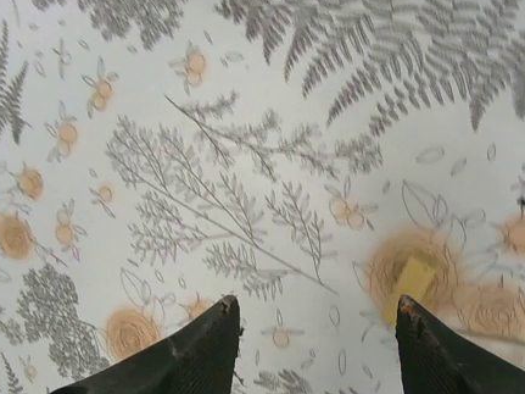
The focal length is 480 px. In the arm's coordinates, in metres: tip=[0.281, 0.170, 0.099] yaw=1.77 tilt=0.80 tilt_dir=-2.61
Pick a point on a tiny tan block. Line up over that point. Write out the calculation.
Tiny tan block: pixel (415, 278)
Where the gripper would land: (376, 261)
Error right in the image ≈ 0.022 m
Error up in the image ≈ -0.002 m
Image right, in the arm's axes = (cos(yaw), sin(yaw)) = (cos(1.77), sin(1.77)) = (-0.198, 0.980)
Image up, in the arm's axes = (-sin(yaw), cos(yaw)) = (-0.980, -0.198)
Move = error right * image right + error up * image up = 0.022 * (-0.198, 0.980) + (-0.002) * (-0.980, -0.198) = (-0.002, 0.022) m
Goal = tip + move = (0.281, 0.170) + (-0.002, 0.022) = (0.279, 0.192) m
Distance to move = sqrt((-0.002)^2 + 0.022^2) = 0.022 m
Already lined up (within 0.02 m)? 0.022 >= 0.02, so no
